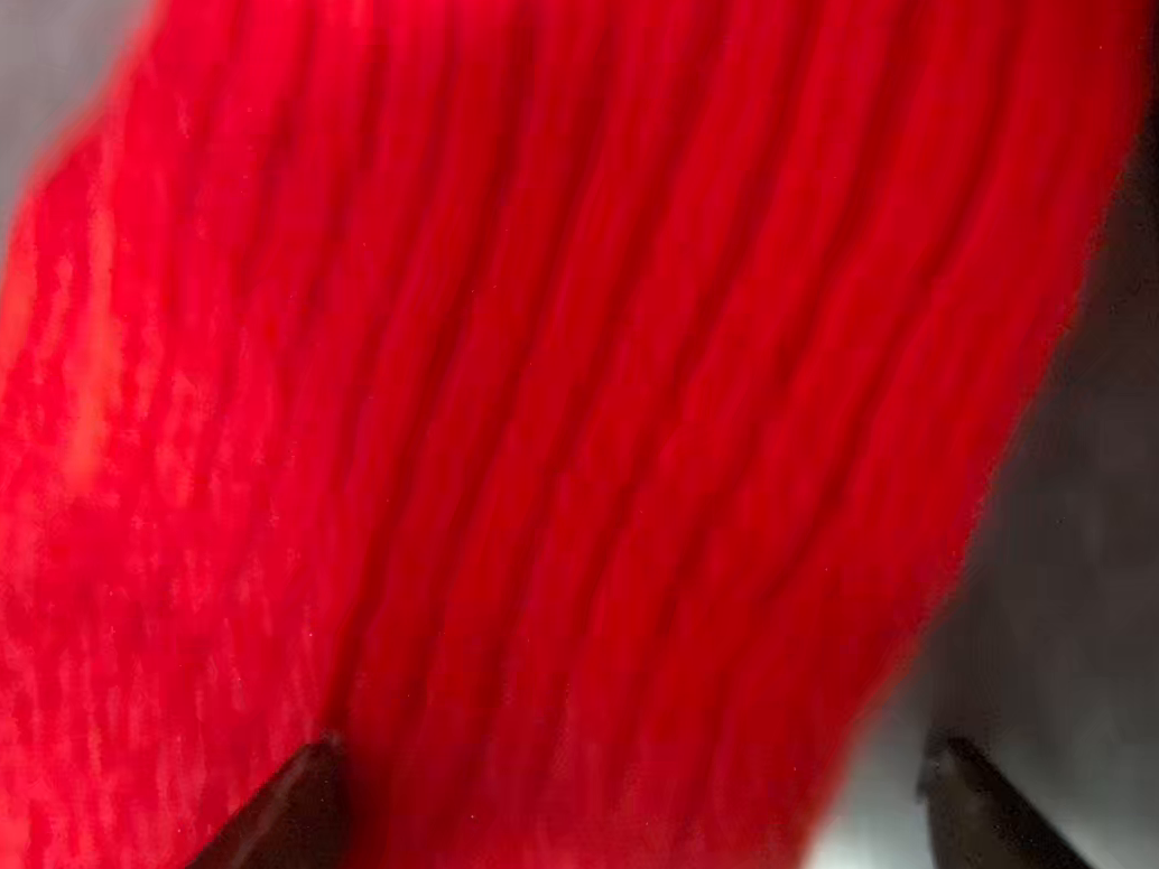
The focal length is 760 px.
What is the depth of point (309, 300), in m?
0.104
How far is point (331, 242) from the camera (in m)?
0.102
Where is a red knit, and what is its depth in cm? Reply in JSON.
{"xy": [556, 229], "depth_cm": 9.6}
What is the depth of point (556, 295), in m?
0.097
